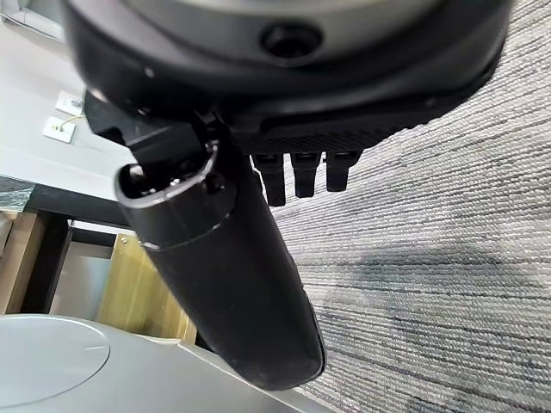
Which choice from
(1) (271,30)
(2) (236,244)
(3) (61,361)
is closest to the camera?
(1) (271,30)

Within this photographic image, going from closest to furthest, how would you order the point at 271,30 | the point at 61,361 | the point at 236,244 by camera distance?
the point at 271,30 < the point at 236,244 < the point at 61,361

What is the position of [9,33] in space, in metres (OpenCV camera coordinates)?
(-0.880, -0.610, 0.844)

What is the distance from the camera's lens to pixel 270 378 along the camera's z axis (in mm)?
79

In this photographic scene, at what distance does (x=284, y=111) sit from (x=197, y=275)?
0.042m

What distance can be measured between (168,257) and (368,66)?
0.056m

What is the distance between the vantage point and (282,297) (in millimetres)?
71

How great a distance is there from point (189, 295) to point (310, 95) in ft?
0.177

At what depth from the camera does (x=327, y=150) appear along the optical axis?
0.076 metres

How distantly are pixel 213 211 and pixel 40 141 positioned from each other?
47.24 inches

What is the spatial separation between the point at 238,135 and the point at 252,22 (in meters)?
0.024

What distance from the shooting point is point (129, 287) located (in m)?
0.486

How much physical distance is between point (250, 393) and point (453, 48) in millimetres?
139

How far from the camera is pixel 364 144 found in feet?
0.238

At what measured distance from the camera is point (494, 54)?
4.7 centimetres

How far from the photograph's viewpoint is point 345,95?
0.048 metres

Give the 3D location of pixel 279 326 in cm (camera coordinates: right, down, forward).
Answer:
(0.2, 3.1, 7.2)

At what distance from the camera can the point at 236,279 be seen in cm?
6.5

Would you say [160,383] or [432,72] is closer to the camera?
[432,72]

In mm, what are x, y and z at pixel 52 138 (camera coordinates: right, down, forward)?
(-790, -274, 932)

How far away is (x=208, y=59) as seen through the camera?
4.3cm

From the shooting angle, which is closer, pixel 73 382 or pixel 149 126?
pixel 149 126

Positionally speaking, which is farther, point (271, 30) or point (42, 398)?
point (42, 398)
